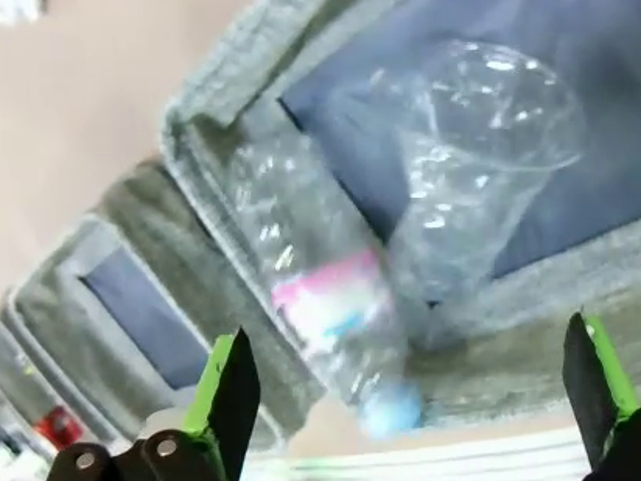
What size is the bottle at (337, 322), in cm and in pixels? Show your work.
Actual size ≈ 18.6 cm
Opposite edges: (272, 137), (378, 437)
Apparent size = √((378 − 272)² + (437 − 137)²) = 318 px
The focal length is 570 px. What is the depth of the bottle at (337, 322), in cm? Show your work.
Depth = focal length × actual size / apparent size = 570 × 18.6 / 318 = 33.3 cm
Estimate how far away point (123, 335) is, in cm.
55.1
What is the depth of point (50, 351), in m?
0.505
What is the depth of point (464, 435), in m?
0.415
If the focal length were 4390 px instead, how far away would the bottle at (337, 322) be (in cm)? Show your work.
Depth = focal length × actual size / apparent size = 4390 × 18.6 / 318 = 256.8 cm
